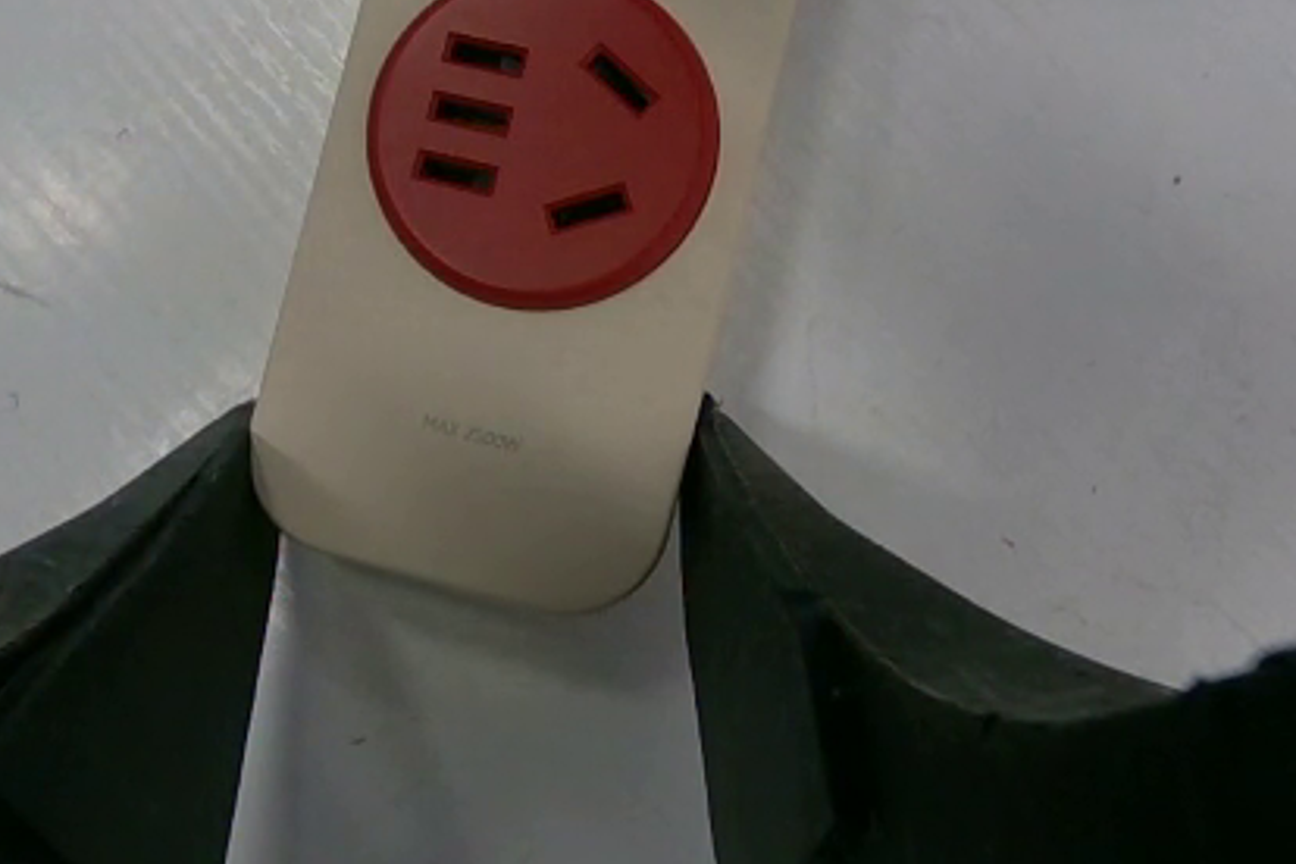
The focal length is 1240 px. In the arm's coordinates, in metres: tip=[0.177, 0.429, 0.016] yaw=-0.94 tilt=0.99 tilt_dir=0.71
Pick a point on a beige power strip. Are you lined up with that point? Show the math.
Beige power strip: pixel (477, 449)
Where the gripper would land if it went straight down: (476, 441)
Offset right in the picture ≈ 0.004 m
Offset up in the picture ≈ 0.000 m
Picture right, in the arm's axes = (cos(yaw), sin(yaw)) = (cos(-0.94), sin(-0.94)) = (0.590, -0.808)
Picture up, in the arm's axes = (-sin(yaw), cos(yaw)) = (0.808, 0.590)
Move = offset right · picture right + offset up · picture up = 0.004 · (0.590, -0.808) + 0.000 · (0.808, 0.590) = (0.002, -0.003) m
Goal = tip + move = (0.177, 0.429) + (0.002, -0.003) = (0.179, 0.426) m
Distance to move = √(0.002² + (-0.003)²) = 0.004 m
Lined up (within 0.02 m)? 0.004 < 0.02, so yes
